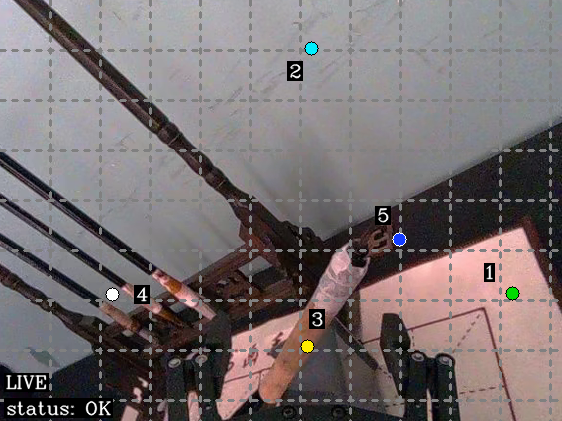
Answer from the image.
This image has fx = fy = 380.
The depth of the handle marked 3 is 18.2 cm.
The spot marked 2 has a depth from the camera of 29.9 cm.
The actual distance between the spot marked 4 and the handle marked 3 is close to 49.0 cm.
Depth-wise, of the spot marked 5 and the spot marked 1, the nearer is the spot marked 1.
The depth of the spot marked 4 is 58.6 cm.
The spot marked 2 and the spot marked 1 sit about 22.5 cm from each other.
